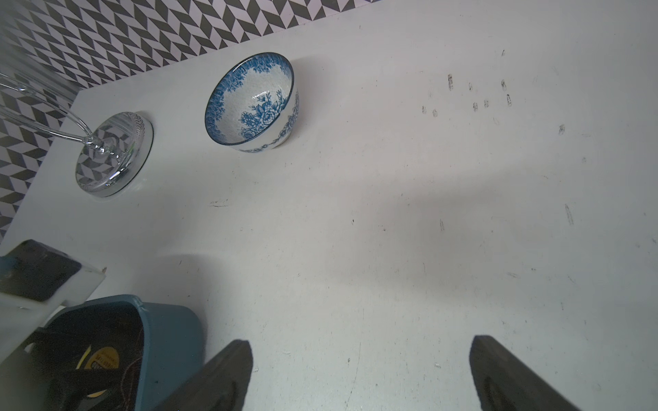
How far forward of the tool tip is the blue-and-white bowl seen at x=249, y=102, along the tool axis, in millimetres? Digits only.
279
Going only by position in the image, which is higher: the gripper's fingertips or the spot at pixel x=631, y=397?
the gripper's fingertips
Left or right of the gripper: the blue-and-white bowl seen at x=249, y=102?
left
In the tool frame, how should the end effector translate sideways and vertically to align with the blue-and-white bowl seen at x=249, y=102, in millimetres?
136 left, 76 up
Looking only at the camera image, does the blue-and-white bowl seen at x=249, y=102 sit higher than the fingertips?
yes
